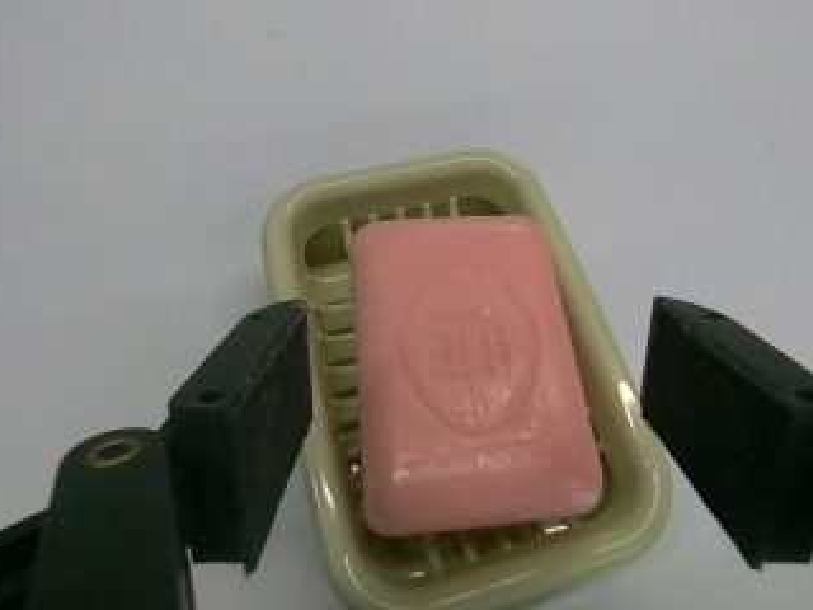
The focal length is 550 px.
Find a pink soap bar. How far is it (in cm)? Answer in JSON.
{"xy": [481, 456], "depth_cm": 11.8}
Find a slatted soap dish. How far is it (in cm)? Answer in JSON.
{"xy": [483, 568], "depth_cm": 12.2}
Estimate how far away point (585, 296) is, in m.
0.150
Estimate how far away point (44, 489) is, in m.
0.152
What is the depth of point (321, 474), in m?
0.127
